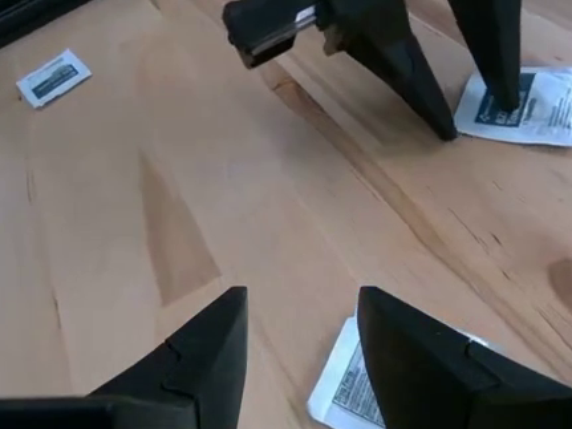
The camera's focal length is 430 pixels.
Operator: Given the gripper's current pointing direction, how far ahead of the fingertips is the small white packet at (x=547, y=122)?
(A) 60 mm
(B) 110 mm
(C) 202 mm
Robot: B
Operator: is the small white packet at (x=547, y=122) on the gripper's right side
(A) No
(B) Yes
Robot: B
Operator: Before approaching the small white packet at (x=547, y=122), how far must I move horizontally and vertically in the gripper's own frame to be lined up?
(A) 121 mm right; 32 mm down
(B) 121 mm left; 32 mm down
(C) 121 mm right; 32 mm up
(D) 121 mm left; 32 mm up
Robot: C
